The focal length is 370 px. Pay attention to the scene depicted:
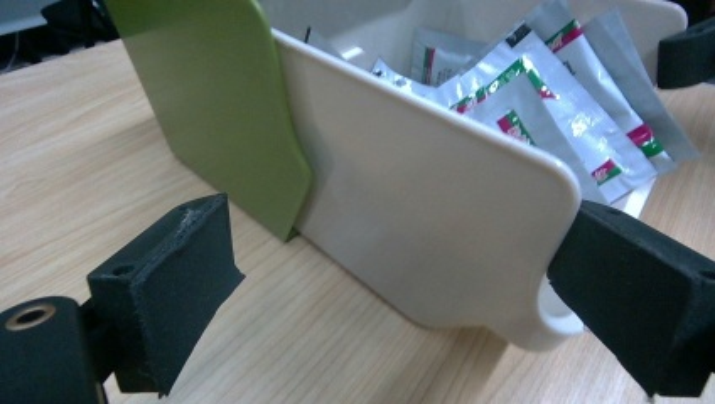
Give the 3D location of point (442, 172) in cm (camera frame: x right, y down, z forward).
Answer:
(2.2, -0.8, 9.3)

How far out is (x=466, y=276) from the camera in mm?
112

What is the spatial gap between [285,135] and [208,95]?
5.4cm

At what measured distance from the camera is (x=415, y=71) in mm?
231

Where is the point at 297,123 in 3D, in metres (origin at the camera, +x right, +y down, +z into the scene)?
(-0.022, -0.029, 0.136)

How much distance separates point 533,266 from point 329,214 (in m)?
0.091

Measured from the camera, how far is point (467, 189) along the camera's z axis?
90 mm

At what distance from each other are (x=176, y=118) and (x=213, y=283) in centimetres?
16.1

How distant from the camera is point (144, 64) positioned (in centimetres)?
19.7

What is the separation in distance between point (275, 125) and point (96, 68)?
0.323 metres

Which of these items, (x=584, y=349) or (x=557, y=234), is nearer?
(x=557, y=234)

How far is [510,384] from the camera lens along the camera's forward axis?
0.153 m

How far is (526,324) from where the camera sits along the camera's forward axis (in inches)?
4.15

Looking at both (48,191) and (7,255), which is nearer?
(7,255)

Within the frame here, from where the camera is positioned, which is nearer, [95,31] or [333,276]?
[333,276]

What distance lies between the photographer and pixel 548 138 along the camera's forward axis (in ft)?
0.496

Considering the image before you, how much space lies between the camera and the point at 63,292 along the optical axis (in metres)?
0.183
